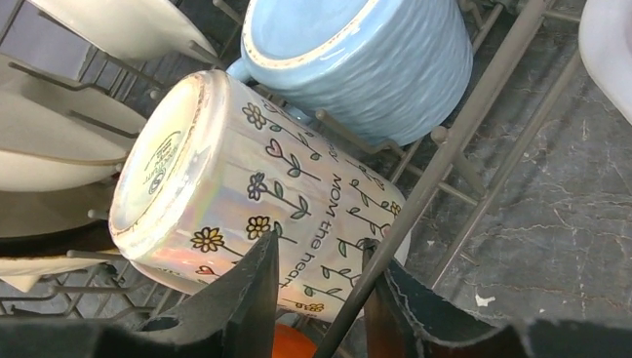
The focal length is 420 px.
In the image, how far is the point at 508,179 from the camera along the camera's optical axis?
9.97 inches

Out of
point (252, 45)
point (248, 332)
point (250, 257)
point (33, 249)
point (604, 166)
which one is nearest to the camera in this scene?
point (248, 332)

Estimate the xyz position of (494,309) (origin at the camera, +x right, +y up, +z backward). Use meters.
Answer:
(0.104, -0.076, -0.238)

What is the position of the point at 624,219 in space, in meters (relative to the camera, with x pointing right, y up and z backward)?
(0.167, -0.022, -0.221)

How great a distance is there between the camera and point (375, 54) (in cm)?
17.9

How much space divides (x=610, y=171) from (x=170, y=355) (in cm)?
26.0

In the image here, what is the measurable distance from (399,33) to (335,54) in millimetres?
28

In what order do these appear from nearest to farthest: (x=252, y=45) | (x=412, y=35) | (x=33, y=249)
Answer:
(x=412, y=35) < (x=252, y=45) < (x=33, y=249)

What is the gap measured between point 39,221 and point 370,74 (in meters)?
0.224

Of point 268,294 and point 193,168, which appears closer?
point 268,294

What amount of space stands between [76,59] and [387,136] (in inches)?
18.47

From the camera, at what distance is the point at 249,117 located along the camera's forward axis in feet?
0.510

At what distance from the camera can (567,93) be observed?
0.251 metres

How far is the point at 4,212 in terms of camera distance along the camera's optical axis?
0.838 feet

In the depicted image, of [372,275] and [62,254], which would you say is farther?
[62,254]

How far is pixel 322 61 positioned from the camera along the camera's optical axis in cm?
18.1

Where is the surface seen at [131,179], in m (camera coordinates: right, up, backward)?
(-0.077, -0.001, -0.177)

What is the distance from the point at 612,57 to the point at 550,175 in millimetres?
102

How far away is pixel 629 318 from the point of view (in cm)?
20.7

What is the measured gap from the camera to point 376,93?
0.663 ft

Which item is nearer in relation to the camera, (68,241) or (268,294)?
(268,294)

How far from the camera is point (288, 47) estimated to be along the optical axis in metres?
0.192

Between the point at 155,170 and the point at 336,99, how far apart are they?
0.087 m
